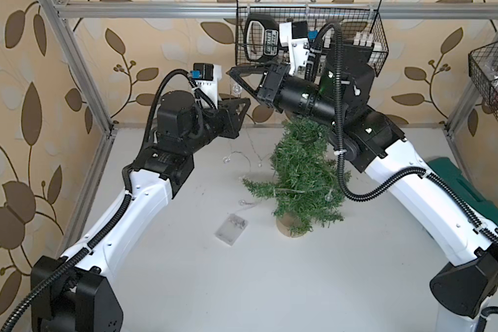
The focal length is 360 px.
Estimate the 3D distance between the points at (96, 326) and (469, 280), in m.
0.46
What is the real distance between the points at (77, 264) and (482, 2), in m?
1.08
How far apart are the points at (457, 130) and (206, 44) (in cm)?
88.8
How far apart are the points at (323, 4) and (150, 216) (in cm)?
70.9
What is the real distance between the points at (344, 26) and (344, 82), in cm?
54.5
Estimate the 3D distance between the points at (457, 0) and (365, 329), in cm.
86.0
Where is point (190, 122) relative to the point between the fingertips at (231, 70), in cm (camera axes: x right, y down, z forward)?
-6.8, 9.0, -1.0
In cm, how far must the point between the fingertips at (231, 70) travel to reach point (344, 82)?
21.2
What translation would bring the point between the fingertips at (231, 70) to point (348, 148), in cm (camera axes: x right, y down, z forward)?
17.6, 13.7, -10.0
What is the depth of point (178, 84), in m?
1.14
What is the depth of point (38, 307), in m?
0.45
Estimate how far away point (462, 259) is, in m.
0.47
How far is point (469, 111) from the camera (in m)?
1.19
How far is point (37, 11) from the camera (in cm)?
91.1
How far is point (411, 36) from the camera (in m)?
1.01
